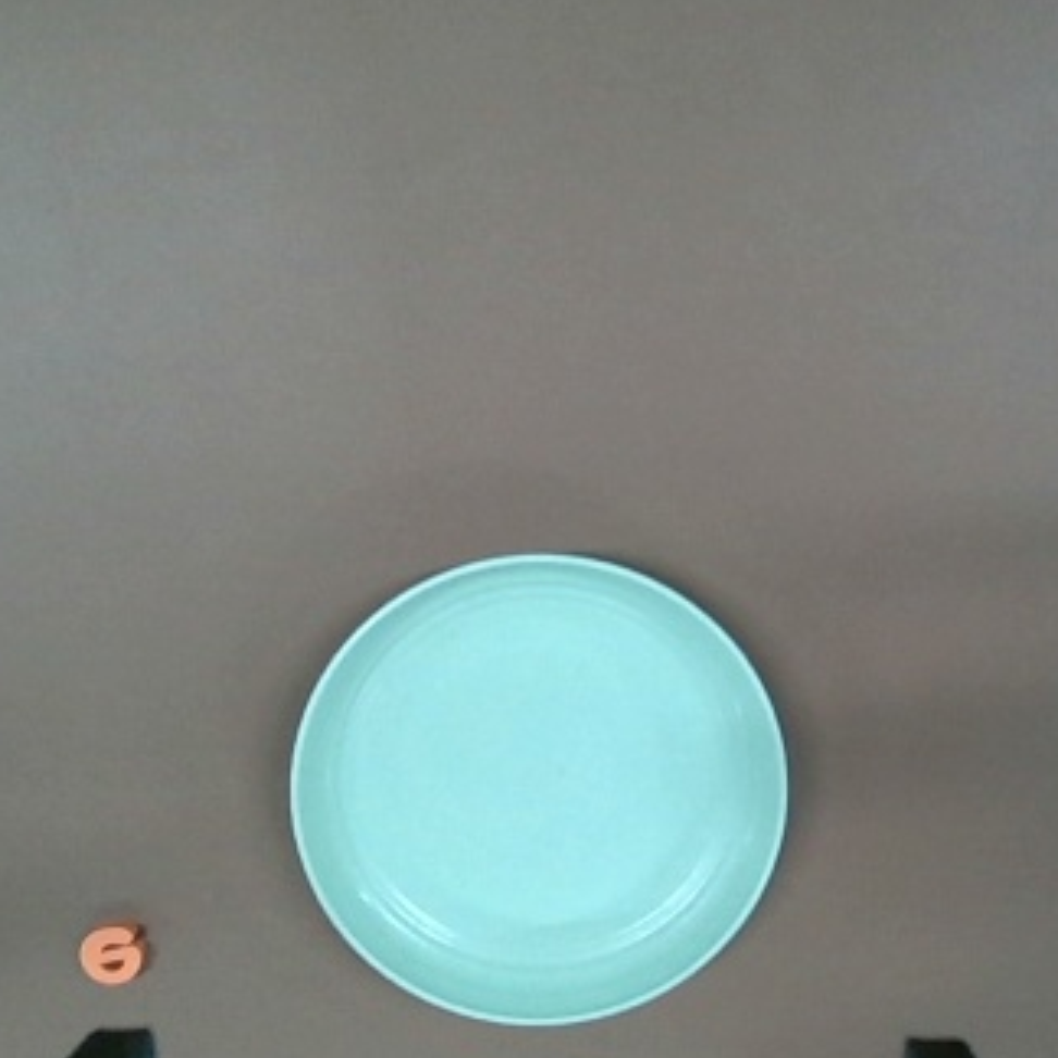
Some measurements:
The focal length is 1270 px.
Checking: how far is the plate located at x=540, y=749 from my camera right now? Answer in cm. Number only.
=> 52.4
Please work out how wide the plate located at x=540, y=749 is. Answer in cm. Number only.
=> 19.8
